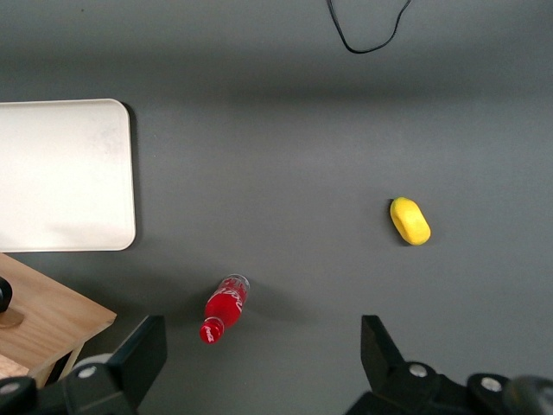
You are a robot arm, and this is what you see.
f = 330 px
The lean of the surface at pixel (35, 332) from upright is 3 degrees.
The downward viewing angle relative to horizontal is 85 degrees.
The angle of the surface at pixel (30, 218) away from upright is 89 degrees.
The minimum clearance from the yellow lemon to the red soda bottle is 26.6cm.
